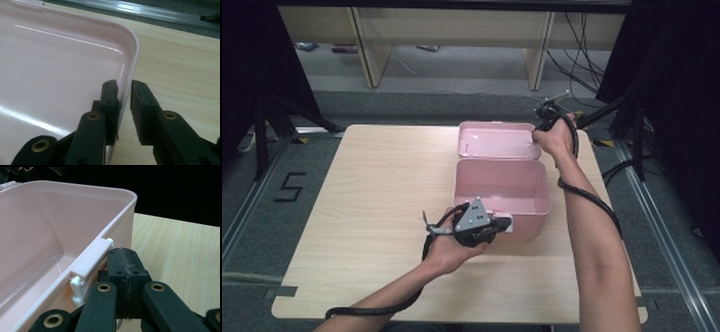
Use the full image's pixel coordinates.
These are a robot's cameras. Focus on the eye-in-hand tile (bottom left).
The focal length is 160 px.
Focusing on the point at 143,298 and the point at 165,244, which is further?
the point at 165,244

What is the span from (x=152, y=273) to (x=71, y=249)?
14.0cm

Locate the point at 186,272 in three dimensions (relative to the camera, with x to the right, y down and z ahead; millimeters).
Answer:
(119, 36, 250)

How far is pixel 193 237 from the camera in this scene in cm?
32.6

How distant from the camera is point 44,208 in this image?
0.244 m

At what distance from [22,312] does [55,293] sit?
175 mm

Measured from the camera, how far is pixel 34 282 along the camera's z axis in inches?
9.57

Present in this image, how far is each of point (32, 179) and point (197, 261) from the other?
1.351m

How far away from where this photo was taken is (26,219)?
229 mm

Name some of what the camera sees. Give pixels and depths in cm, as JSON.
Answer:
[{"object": "white latch", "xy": [89, 260], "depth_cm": 7.9}]

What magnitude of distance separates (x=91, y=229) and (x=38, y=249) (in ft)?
0.327

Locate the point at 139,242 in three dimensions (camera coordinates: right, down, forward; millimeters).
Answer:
(57, -14, 316)

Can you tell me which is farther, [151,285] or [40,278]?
[40,278]

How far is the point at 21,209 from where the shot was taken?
21.8 centimetres

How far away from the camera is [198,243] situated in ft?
1.010

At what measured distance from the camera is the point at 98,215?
208 millimetres

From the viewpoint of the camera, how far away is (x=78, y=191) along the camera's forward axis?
20.0 cm

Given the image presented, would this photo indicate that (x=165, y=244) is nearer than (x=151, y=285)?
No
